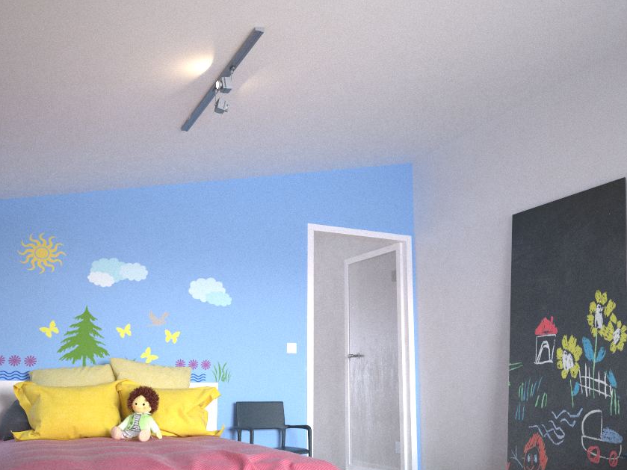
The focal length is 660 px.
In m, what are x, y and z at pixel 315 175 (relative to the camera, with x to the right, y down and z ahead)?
(0.02, -0.50, 5.67)

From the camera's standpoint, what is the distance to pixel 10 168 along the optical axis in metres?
3.94

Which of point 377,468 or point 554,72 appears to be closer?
point 554,72

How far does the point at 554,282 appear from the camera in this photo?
4314 millimetres

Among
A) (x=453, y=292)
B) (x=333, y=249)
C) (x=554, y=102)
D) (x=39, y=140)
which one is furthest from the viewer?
(x=333, y=249)

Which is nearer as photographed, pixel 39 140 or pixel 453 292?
pixel 39 140

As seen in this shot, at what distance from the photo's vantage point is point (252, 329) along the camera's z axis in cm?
513

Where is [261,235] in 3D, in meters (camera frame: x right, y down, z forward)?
(-0.42, 0.00, 5.34)

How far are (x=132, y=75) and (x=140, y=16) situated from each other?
0.54 meters

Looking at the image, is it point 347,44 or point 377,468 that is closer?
point 347,44

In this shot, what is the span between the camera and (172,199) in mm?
5070

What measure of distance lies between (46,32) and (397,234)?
3914mm

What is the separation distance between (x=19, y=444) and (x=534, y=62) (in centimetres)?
367

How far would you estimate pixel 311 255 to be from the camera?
548 cm

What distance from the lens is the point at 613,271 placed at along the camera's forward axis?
392cm

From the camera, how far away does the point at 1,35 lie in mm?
2457

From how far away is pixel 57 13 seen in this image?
2392 mm

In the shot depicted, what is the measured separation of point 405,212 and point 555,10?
2.86m

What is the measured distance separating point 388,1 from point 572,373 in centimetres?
252

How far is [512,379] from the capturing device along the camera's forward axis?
448cm

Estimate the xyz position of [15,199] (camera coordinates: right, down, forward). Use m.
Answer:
(-2.06, -0.25, 4.57)

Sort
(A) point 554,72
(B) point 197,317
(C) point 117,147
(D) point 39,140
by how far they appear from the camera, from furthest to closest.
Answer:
(B) point 197,317 → (A) point 554,72 → (C) point 117,147 → (D) point 39,140

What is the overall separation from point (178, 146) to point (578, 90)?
2.65 meters
